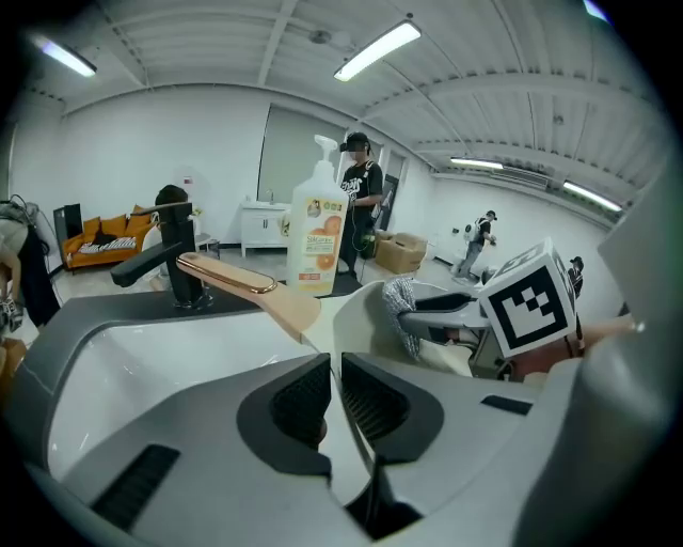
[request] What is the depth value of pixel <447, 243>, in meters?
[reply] I'd say 4.00 m.
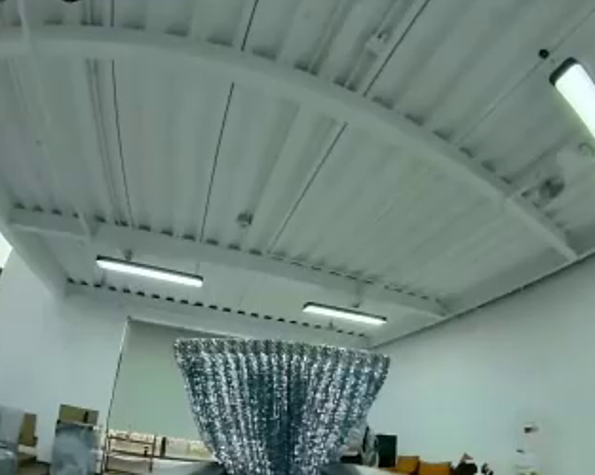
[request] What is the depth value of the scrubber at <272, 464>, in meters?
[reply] I'd say 0.08 m.
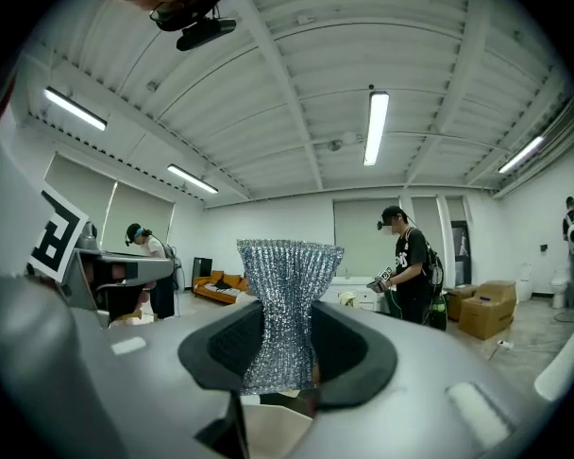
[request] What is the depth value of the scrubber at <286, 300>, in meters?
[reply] I'd say 0.09 m.
